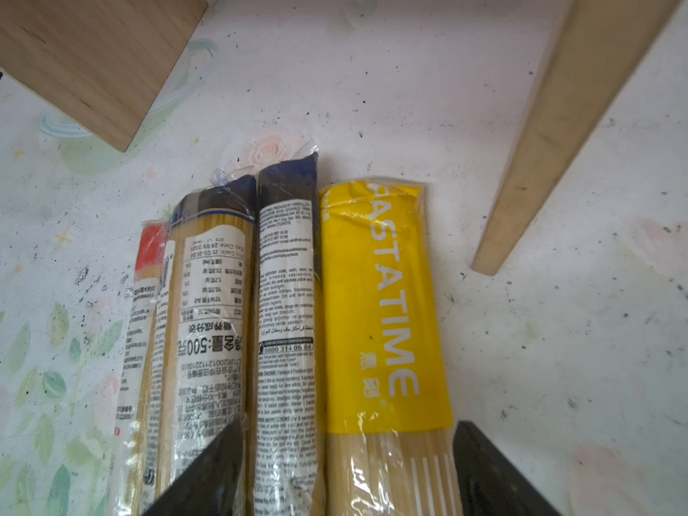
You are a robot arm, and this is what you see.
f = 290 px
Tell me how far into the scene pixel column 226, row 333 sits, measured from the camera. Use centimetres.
16.0 centimetres
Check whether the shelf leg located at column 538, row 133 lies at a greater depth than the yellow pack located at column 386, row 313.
no
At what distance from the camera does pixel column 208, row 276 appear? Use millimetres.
167 millimetres
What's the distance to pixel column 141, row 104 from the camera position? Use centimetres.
33.1 centimetres
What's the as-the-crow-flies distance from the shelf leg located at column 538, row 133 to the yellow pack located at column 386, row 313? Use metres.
0.108 metres
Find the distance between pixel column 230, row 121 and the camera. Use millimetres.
295 millimetres
